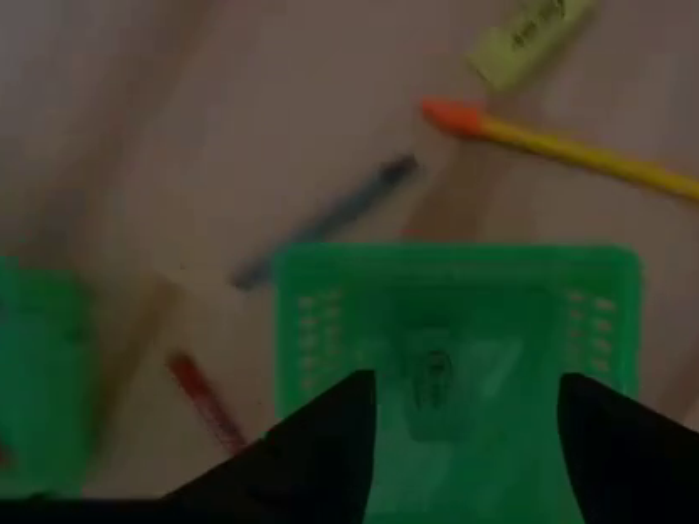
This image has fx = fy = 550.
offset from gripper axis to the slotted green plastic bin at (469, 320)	0.7 cm to the right, then 2.7 cm down
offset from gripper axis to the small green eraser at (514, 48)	2.3 cm to the right, then 7.8 cm up
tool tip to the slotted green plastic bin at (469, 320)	11.7 cm
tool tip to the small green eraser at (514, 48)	15.5 cm
